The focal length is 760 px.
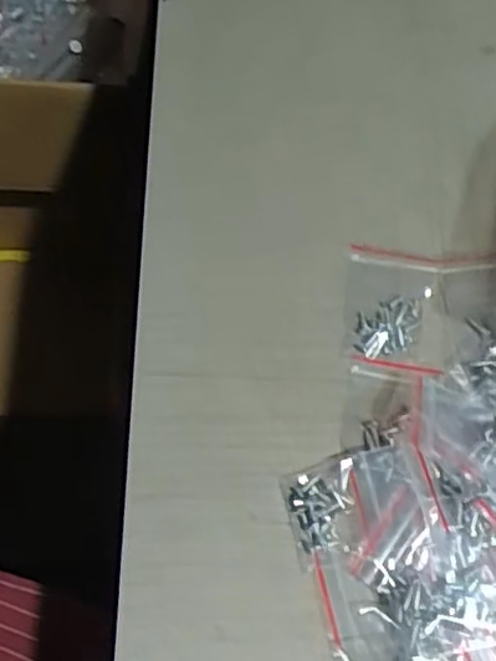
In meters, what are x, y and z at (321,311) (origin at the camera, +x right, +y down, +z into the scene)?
(0.032, -0.008, 0.332)

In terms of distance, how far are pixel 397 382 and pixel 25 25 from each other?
58.5 centimetres

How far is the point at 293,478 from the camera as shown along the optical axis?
29.6 centimetres

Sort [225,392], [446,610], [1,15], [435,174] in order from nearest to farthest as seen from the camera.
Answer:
[446,610], [225,392], [435,174], [1,15]

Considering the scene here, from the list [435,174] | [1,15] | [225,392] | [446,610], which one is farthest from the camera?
[1,15]

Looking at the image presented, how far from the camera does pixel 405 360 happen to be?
323 millimetres

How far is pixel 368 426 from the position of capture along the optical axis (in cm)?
31.1

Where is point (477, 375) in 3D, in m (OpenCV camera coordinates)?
(0.095, 0.019, 0.318)

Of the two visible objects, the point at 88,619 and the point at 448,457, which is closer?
the point at 448,457

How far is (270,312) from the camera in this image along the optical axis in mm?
329

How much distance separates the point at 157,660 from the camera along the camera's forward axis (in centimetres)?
26.2

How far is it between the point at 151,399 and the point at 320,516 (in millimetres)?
84

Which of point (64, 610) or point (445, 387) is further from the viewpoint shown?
point (64, 610)

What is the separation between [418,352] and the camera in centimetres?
32.4

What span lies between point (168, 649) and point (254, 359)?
0.12 m

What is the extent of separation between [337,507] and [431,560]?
0.04 metres

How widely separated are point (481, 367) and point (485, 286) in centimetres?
4.0

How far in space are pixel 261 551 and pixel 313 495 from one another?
0.03 m

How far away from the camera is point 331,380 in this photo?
0.32 m

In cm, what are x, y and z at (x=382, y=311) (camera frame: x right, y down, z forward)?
(5.8, -0.8, 33.1)

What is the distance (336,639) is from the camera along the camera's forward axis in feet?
0.89

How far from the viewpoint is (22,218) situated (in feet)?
2.70

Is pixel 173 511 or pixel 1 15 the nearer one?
pixel 173 511
